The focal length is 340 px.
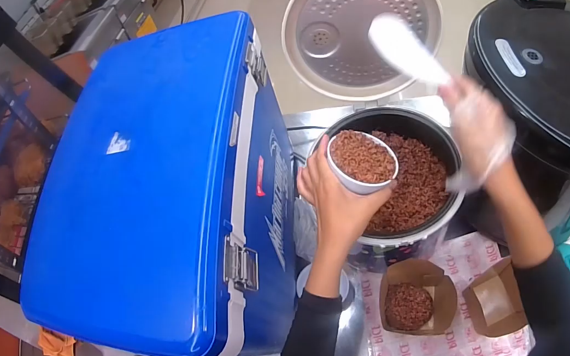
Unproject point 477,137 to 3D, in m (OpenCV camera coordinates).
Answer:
(0.180, -0.035, 0.280)

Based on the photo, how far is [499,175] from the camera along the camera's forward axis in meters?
0.277

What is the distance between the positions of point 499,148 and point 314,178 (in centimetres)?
22.4

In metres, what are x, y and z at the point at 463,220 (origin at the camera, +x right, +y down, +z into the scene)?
(0.351, 0.093, 0.606)

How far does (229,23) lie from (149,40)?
0.153 m

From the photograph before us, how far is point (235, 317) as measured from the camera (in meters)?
0.303

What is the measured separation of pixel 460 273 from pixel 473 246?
6.4 centimetres

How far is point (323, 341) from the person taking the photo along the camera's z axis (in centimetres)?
39.3

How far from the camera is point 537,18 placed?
0.385m

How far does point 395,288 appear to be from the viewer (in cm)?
56.3

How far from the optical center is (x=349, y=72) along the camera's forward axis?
53.4 cm

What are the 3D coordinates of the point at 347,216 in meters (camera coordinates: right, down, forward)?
(0.072, 0.046, 0.389)

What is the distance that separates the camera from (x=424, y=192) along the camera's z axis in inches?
20.80

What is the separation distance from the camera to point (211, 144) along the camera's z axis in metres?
0.367

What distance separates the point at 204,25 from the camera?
498 millimetres
